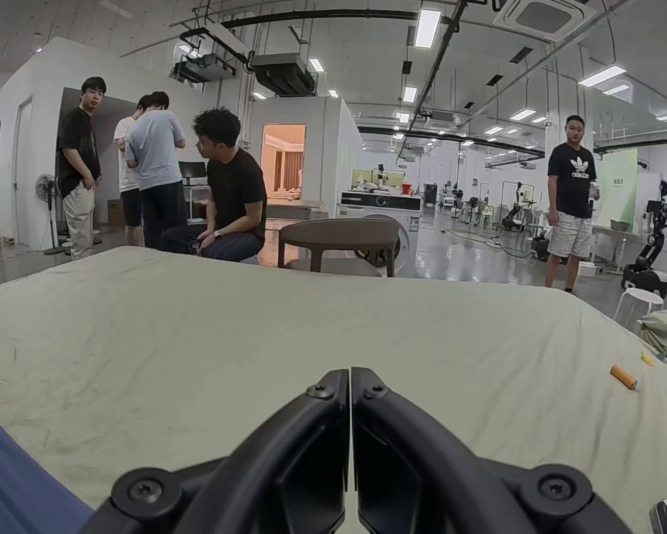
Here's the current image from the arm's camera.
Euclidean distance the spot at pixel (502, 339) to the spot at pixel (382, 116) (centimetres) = 830.4
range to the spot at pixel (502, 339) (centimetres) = 58.5
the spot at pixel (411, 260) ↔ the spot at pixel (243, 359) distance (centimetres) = 178.0
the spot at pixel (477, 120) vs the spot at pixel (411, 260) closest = spot at pixel (411, 260)
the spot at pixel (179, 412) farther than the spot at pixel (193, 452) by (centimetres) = 6.0
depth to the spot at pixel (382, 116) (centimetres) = 749.7
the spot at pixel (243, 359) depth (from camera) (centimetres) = 50.7
